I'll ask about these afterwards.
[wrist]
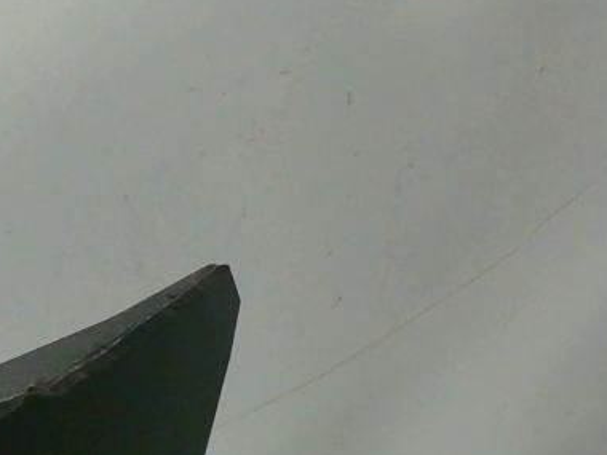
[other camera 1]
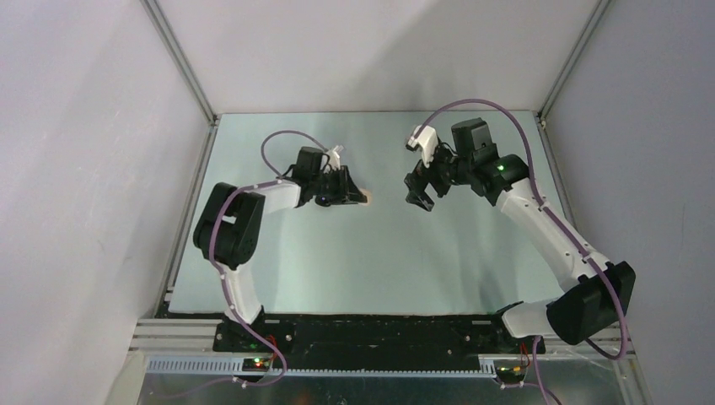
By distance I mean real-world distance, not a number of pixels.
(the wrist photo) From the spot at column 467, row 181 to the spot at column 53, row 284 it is 22.9 cm.
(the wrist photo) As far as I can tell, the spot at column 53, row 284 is 40.0 cm from the camera.
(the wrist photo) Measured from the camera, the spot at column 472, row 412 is 36.6 cm away.
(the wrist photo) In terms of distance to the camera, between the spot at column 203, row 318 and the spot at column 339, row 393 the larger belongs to the spot at column 339, row 393.
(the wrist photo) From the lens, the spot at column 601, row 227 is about 35.5 cm away.
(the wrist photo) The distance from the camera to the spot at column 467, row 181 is 36.6 cm.
